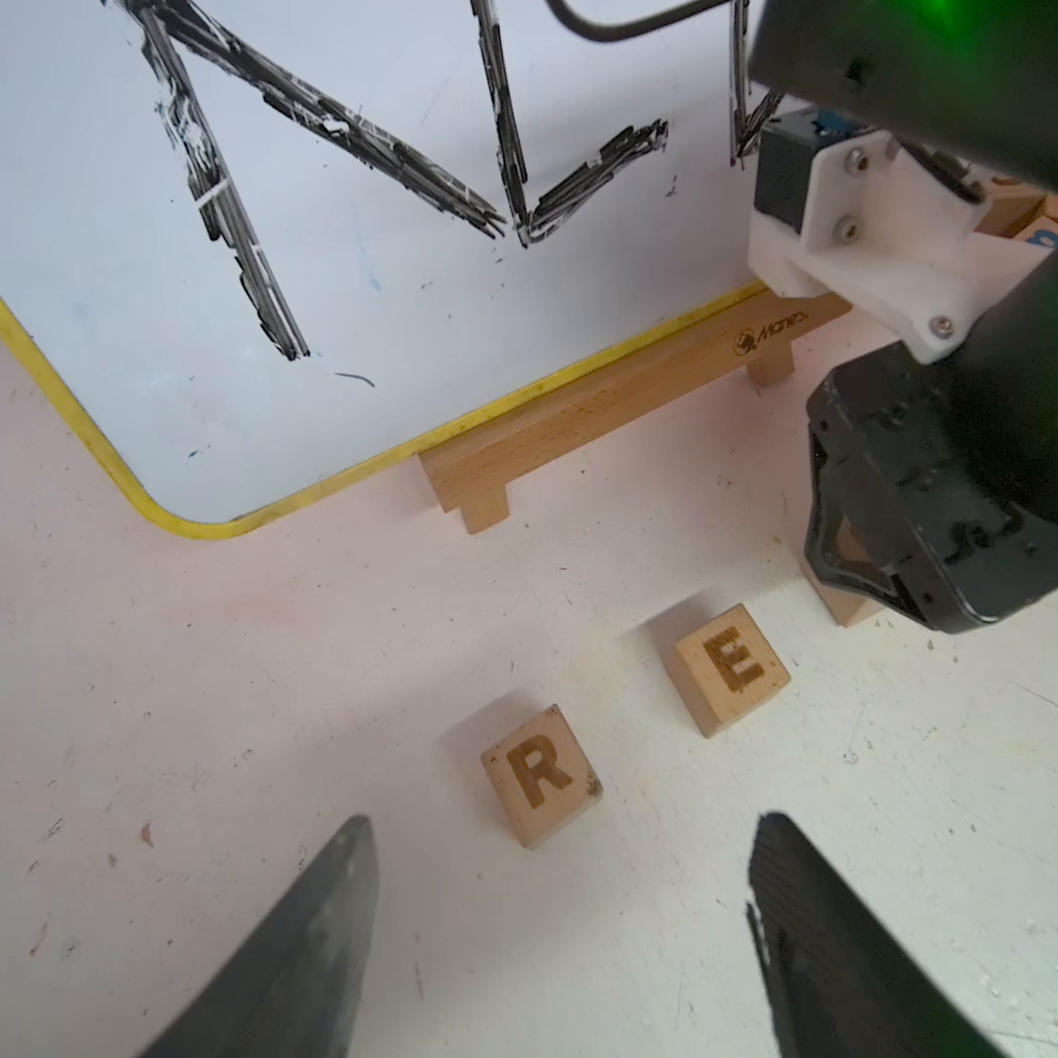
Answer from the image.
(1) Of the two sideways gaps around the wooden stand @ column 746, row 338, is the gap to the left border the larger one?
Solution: yes
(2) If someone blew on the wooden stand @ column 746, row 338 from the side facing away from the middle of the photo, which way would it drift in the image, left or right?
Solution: left
